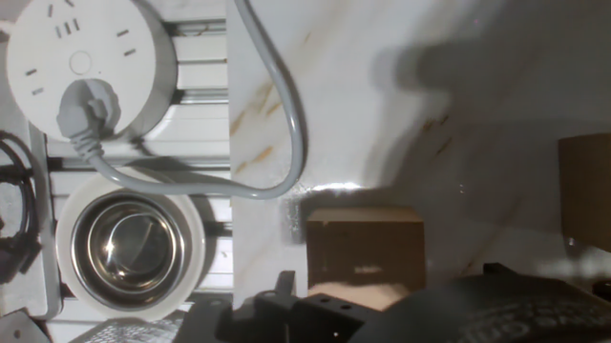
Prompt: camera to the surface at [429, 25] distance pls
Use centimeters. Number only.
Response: 26.8

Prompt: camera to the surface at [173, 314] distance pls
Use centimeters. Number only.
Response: 29.4

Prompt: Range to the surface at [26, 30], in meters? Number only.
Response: 0.271

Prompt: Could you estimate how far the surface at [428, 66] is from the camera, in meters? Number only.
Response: 0.269

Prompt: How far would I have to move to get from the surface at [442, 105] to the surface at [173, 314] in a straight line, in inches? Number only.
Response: 8.8

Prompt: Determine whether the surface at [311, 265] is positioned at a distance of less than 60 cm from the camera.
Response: yes

